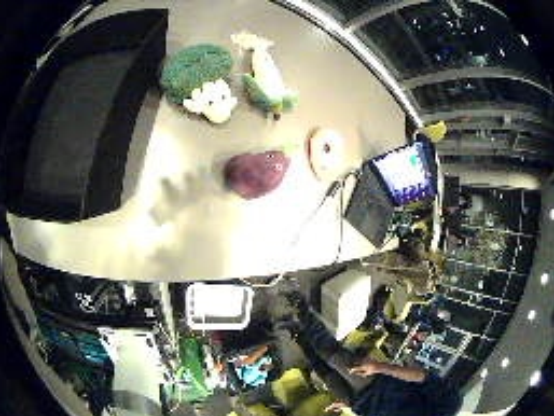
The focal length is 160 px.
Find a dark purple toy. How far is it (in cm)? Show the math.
Position in the image: (255, 173)
Opposite edges: (224, 178), (285, 173)
Size in pixels = √((285 - 224)² + (178 - 173)²) = 61 px
Real size ≈ 11.7 cm
Distance from the camera = focal length · real size / size in pixels = 160 · 11.7 / 61 = 30.7 cm
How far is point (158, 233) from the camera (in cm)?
26.9
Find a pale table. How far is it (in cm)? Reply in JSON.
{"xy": [190, 231], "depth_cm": 30.4}
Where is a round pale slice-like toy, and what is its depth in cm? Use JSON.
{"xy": [324, 151], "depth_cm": 44.5}
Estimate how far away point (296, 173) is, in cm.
43.0
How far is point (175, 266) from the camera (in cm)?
29.0
